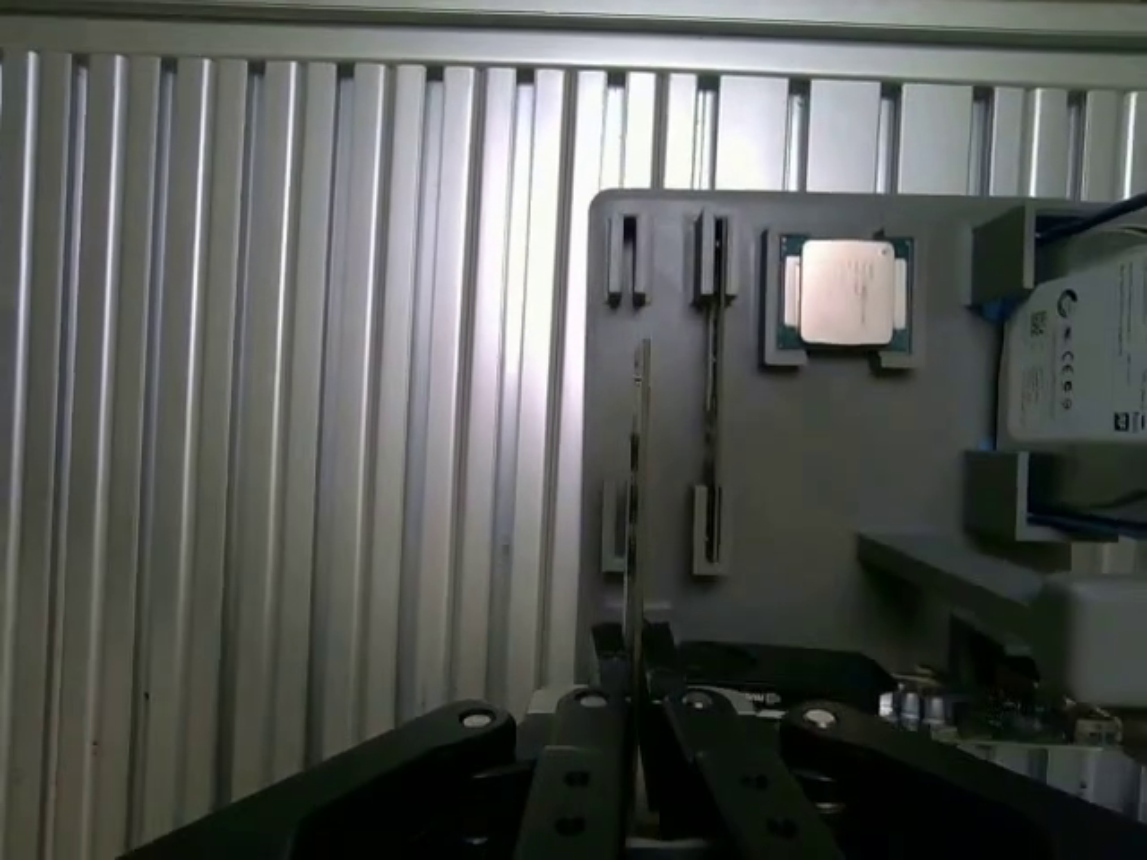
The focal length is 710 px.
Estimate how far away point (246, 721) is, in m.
0.310
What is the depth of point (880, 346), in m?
0.285
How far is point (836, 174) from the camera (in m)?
0.303
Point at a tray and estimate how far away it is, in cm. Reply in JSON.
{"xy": [807, 466], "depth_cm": 29.6}
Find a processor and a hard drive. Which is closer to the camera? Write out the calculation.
Processor: at (843, 292), depth ≈ 28.3 cm
Hard drive: at (1076, 368), depth ≈ 24.4 cm
Comparison: 24.4 < 28.3
Closer to the camera: hard drive
